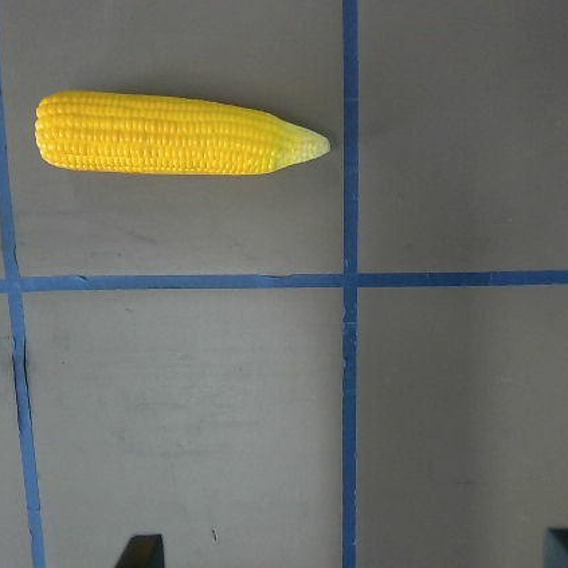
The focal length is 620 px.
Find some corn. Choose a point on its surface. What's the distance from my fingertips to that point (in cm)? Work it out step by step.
Where the fingertips would meet: pixel (348, 546), depth ≈ 16.0 cm
Corn: pixel (177, 133), depth ≈ 37.6 cm
Forward = object depth − fingertip depth = 37.6 − 16.0 = 21.6 cm
Right of the fingertips ≈ -8.7 cm
Down from the fingertips ≈ -17.1 cm
Straight-line distance = √(forward² + right² + down²) = √(21.6² + (-8.7)² + (-17.1)²) = 28.9 cm
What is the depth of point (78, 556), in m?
0.479
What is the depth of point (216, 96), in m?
0.417
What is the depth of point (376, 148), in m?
0.419
